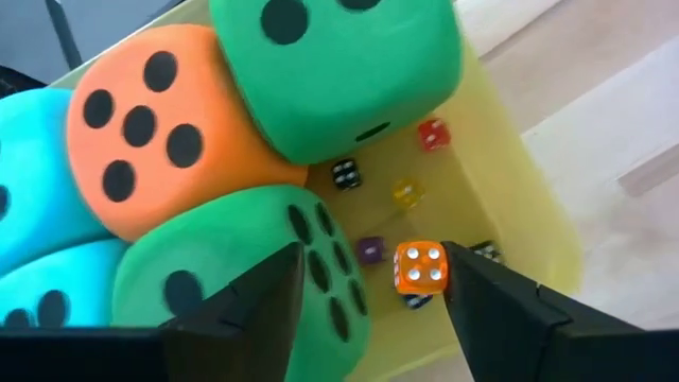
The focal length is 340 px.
Please determine how far apart the translucent yellow tray at 530,202 and the surface at 415,240 are.
Options: 0.111 meters | 0.019 meters | 0.034 meters | 0.061 meters
-> 0.061 meters
Would you say the translucent yellow tray at 530,202 or the surface at 134,190 is farther from the camera?
Options: the surface at 134,190 | the translucent yellow tray at 530,202
-> the translucent yellow tray at 530,202
camera to the surface at 481,62 distance pls
Options: 0.192 meters | 0.340 meters
-> 0.192 meters
How far off is the surface at 168,268 from whoever took this picture?
Options: 0.076 meters | 0.119 meters | 0.290 meters | 0.185 meters
-> 0.119 meters
which is deeper the surface at 270,114 or the surface at 415,240
Options: the surface at 415,240 | the surface at 270,114
-> the surface at 415,240
The surface at 24,76 or the surface at 424,235: which one is nearer the camera?
Options: the surface at 24,76 | the surface at 424,235
-> the surface at 424,235
